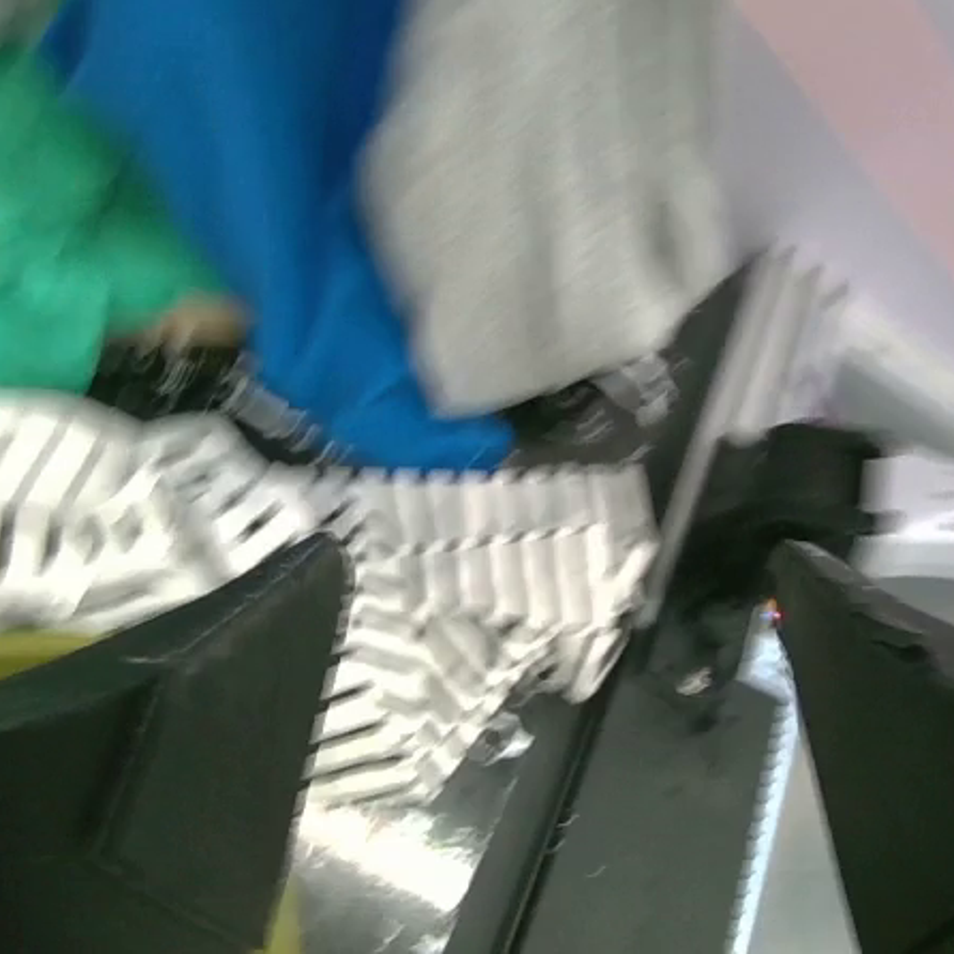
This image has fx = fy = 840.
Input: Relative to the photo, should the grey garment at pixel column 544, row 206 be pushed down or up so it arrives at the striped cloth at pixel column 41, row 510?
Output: down
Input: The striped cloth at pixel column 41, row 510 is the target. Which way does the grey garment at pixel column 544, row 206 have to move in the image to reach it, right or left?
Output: left
